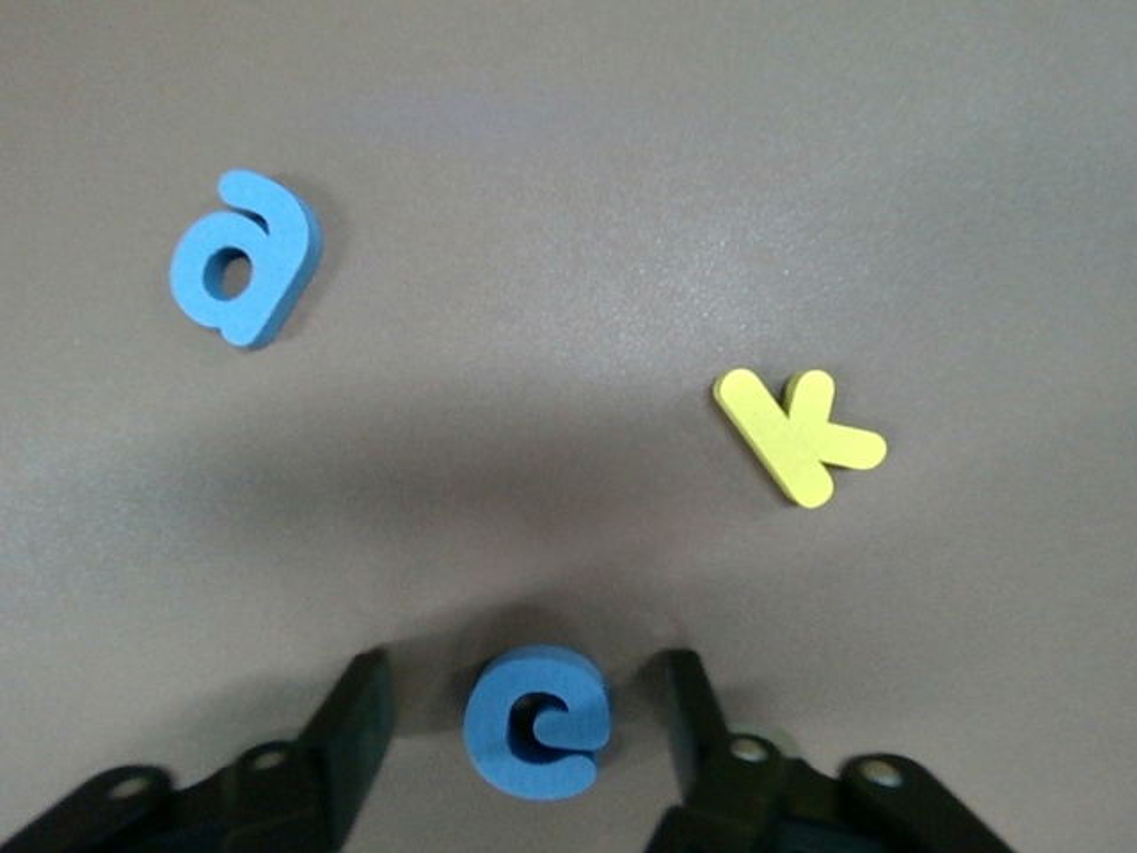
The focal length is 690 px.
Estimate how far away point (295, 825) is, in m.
0.089
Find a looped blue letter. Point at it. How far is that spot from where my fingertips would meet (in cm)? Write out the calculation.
Where the fingertips would meet: at (527, 679), depth ≈ 16.4 cm
Looped blue letter: at (270, 226), depth ≈ 13.9 cm
Ahead = object depth - fingertip depth = 13.9 - 16.4 = -2.5 cm
Right of the fingertips ≈ -5.1 cm
Down from the fingertips ≈ -10.1 cm
Total distance = sqrt(ahead^2 + right^2 + down^2) = sqrt((-2.5)^2 + (-5.1)^2 + (-10.1)^2) = 11.6 cm
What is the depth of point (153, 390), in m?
0.148
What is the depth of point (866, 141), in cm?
14.5
